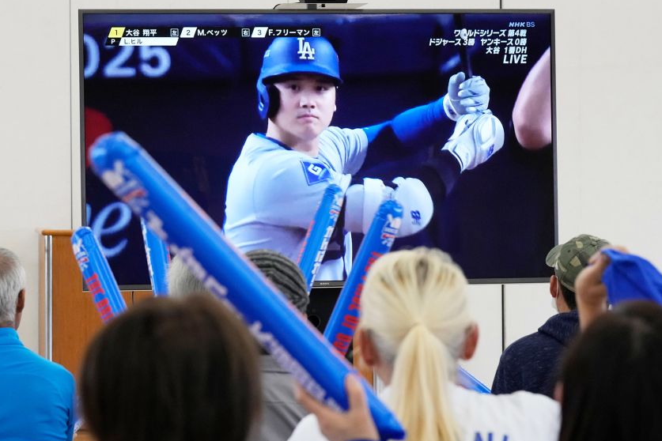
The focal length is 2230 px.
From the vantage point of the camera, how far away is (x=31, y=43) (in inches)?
508

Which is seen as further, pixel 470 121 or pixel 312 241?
pixel 470 121

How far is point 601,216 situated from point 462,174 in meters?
4.54

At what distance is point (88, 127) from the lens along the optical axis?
8810 millimetres

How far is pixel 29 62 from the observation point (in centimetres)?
1287

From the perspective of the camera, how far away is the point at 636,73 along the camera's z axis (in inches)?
539

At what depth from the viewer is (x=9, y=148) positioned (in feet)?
42.1

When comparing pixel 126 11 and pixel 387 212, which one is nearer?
pixel 387 212

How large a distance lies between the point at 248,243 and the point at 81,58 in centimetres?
101

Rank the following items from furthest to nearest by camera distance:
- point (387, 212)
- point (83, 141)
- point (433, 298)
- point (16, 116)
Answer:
point (16, 116)
point (83, 141)
point (387, 212)
point (433, 298)

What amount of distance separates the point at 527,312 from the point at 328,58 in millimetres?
4794

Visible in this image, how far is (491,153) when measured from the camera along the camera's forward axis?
9282mm

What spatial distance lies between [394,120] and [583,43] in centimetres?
466

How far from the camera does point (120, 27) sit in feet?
29.0

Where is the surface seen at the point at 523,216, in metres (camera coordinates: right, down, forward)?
(0.81, -0.02, 9.38)

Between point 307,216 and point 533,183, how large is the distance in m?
1.30

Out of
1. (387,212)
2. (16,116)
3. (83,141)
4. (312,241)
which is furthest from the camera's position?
(16,116)

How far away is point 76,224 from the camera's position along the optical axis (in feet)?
42.5

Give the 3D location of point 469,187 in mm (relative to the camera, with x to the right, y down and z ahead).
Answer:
(572, -136, 9247)

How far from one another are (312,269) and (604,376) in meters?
3.69

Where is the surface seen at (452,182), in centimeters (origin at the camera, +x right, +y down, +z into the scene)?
(50, -15, 922)

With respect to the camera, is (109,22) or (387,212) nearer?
(387,212)

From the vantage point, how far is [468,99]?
9291mm
